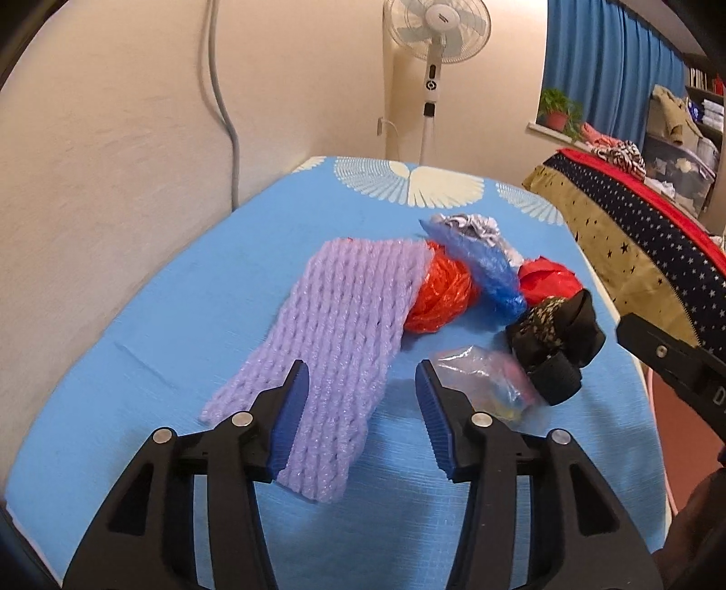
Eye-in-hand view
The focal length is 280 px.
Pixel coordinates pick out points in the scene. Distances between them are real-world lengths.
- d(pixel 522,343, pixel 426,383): 96 millimetres
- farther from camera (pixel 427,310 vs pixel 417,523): pixel 427,310
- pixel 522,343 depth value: 158 millimetres
